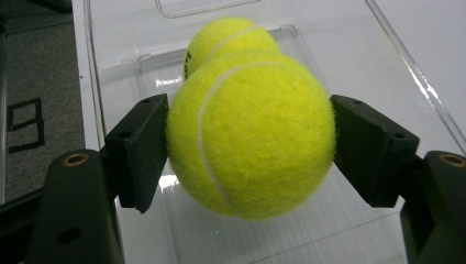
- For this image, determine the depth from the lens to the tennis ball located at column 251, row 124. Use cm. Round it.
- about 8 cm
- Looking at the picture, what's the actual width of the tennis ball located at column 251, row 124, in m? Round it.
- about 0.07 m
